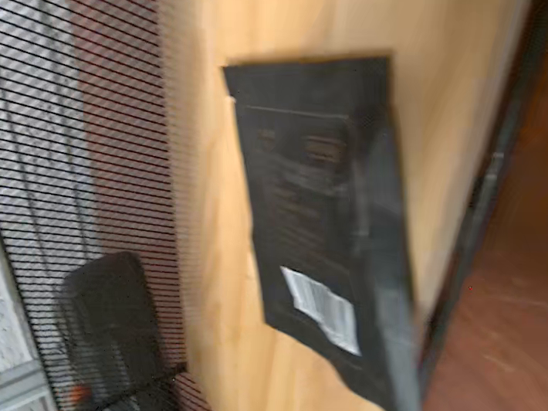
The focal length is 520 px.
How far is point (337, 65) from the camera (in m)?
0.137
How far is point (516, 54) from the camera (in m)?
0.099
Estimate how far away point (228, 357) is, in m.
0.281
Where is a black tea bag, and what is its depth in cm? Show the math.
Position in the image: (317, 140)
Opposite edges: (306, 61), (338, 372)
Size in the image = √((338 − 306)² + (372 − 61)²) = 313 px
Actual size ≈ 9.7 cm
Depth = focal length × actual size / size in the image = 520 × 9.7 / 313 = 16.1 cm
